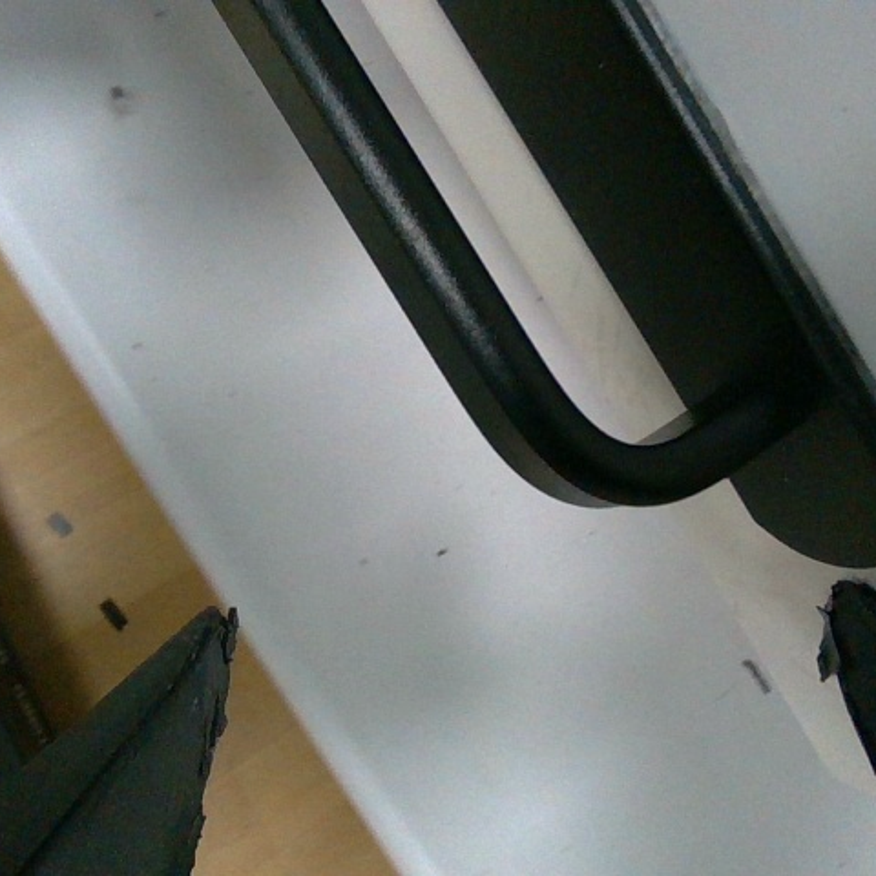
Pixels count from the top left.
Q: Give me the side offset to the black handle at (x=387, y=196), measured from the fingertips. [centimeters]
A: Left by 1.3 cm.
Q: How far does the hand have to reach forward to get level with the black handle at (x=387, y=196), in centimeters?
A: 0.5 cm.
